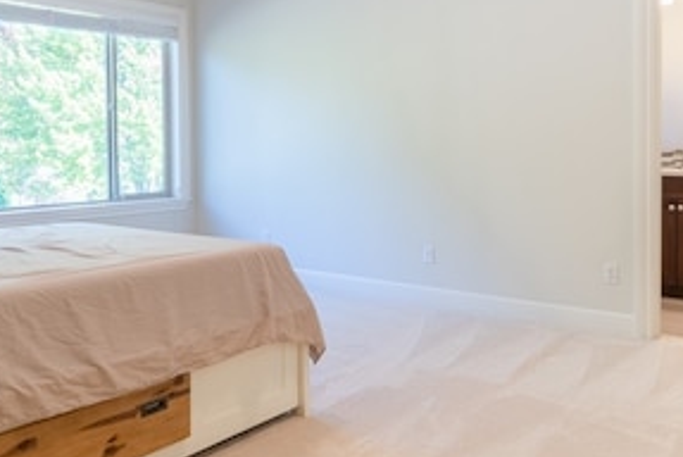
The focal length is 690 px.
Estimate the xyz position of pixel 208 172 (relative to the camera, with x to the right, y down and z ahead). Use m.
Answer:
(-1.11, -0.47, 5.64)

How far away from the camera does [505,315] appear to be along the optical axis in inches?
165

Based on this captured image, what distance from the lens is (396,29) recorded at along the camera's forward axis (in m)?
4.42

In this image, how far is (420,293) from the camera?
14.9 ft

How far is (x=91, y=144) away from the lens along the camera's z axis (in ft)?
16.3

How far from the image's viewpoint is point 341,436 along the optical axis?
102 inches

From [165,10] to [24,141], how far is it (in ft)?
5.11

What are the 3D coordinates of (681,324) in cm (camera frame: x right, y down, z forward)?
(193, 53, 411)

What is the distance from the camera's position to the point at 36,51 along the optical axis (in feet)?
14.9

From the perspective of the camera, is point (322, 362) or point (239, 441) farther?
point (322, 362)

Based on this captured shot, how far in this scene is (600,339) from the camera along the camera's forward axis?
12.3 ft

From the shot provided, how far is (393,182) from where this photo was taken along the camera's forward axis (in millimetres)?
4587

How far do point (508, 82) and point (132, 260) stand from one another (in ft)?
8.42

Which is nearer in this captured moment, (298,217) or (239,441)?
(239,441)

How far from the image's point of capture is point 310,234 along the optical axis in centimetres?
508

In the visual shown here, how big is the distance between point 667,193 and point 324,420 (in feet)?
10.2

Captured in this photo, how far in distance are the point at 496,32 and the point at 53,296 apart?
9.84ft

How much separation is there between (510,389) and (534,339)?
30.9 inches

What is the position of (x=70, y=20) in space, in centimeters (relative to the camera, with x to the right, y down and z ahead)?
(-191, -147, 466)

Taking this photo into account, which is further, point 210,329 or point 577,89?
point 577,89

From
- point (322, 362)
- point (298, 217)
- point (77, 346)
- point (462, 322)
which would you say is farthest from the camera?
point (298, 217)

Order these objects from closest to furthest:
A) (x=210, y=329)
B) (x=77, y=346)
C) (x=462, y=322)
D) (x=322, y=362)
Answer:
(x=77, y=346) → (x=210, y=329) → (x=322, y=362) → (x=462, y=322)

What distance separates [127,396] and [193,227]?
3699 mm
